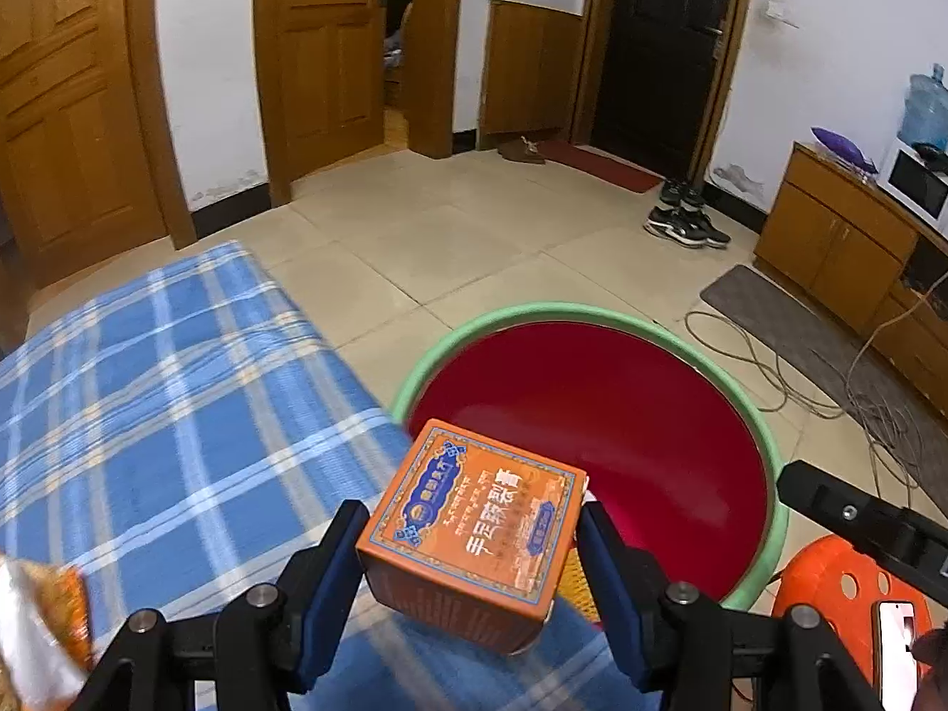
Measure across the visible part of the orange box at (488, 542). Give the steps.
True size ≈ 4.8 cm
Opposite edges: (377, 504), (564, 569)
Apparent size = √((564 - 377)² + (569 - 504)²) = 198 px
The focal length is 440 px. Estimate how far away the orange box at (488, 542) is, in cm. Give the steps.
Depth = focal length × true size / apparent size = 440 × 4.8 / 198 = 10.7 cm
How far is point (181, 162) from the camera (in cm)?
117.5
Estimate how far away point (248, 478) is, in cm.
19.0
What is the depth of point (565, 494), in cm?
10.9
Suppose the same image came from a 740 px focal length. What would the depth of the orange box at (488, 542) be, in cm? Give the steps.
Depth = focal length × true size / apparent size = 740 × 4.8 / 198 = 17.9 cm
